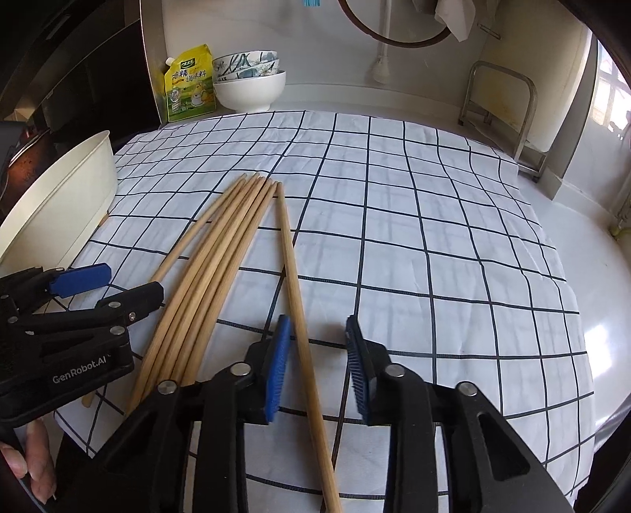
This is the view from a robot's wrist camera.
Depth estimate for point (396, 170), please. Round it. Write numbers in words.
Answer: twenty-three centimetres
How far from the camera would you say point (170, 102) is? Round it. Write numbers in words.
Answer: thirty-eight centimetres
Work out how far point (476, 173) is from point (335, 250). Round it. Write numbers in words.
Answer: twenty-four centimetres
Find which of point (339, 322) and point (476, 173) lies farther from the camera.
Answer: point (476, 173)
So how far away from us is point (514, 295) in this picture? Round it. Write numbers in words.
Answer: fourteen centimetres
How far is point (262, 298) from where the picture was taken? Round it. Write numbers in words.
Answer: fourteen centimetres
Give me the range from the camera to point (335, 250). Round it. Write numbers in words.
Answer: sixteen centimetres
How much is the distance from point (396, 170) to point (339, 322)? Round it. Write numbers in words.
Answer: eighteen centimetres
